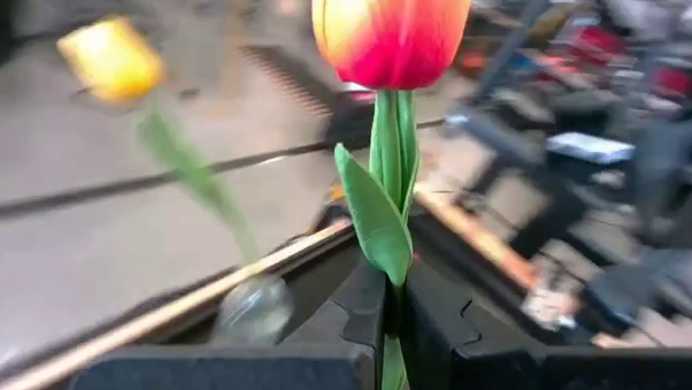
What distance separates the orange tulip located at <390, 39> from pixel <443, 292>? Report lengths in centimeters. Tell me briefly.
From the orange tulip located at <390, 39> to pixel <443, 292> it is 5.6 centimeters.

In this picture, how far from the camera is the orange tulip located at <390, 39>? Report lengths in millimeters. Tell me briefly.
Measured from the camera, the orange tulip located at <390, 39> is 83 millimeters away.

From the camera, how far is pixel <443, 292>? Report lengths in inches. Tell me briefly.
Looking through the camera, pixel <443, 292> is about 3.0 inches away.

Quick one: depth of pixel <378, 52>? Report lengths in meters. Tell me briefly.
Pixel <378, 52> has a depth from the camera of 0.085 meters.

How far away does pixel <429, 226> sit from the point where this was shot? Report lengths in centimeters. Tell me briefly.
Pixel <429, 226> appears at a camera distance of 71.0 centimeters.

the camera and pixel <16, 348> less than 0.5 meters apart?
nope

